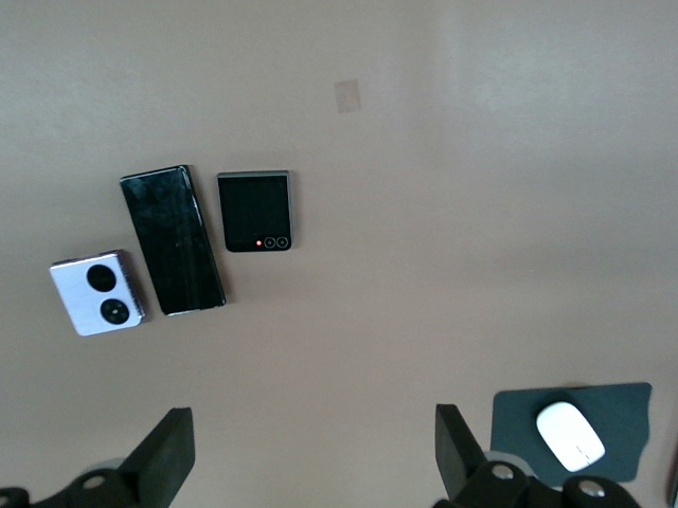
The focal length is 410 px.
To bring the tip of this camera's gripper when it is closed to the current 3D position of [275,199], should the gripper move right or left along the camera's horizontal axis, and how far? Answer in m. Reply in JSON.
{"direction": "left", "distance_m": 0.059}

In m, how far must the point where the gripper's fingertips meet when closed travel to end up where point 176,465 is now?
0.05

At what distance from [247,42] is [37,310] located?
1.242 ft

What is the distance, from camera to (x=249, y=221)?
0.44 metres

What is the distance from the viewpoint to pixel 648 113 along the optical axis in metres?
0.42

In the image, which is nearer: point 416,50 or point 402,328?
point 416,50

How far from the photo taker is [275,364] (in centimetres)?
49.4

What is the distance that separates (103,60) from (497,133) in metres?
0.40

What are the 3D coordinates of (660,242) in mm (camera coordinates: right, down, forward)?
(363, -18, 464)

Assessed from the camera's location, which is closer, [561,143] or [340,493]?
[561,143]

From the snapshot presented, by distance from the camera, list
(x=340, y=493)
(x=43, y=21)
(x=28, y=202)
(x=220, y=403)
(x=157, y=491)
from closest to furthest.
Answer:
(x=157, y=491) → (x=43, y=21) → (x=28, y=202) → (x=220, y=403) → (x=340, y=493)

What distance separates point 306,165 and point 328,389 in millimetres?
272

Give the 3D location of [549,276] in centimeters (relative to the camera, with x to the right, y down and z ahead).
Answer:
(23.9, 2.1, 47.1)

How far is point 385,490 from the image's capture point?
1.824 ft

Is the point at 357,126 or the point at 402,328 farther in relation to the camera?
the point at 402,328

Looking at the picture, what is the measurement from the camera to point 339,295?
0.47 m

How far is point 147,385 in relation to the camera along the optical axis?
19.60 inches

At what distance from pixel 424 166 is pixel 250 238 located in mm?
200

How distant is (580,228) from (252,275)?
1.214 feet

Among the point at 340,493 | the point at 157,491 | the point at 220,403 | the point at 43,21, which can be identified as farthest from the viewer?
the point at 340,493

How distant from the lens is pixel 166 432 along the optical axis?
0.13 meters

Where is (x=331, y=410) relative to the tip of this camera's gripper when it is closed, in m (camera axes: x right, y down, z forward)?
(-0.004, 0.128, 0.351)

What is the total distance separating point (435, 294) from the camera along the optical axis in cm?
47.4

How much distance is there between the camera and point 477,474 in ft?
0.34

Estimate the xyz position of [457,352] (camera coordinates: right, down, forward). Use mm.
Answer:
(139, 114, 497)

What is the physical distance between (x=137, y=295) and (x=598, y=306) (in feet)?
1.76

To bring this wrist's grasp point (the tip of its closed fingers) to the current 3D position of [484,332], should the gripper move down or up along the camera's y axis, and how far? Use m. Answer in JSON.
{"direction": "down", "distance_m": 0.027}
